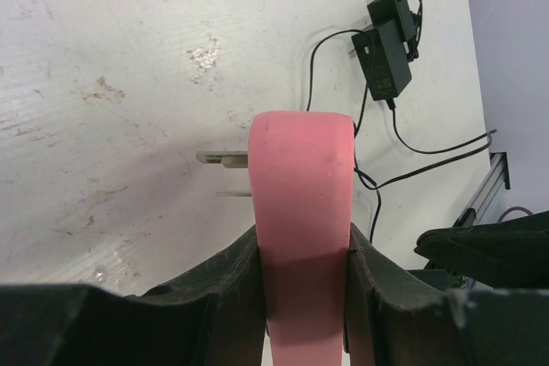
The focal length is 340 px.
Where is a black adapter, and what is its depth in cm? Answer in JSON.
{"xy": [379, 46], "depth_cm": 33.0}
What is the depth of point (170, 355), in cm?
5.6
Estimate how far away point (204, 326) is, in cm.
6.3
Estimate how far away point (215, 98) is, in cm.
23.8
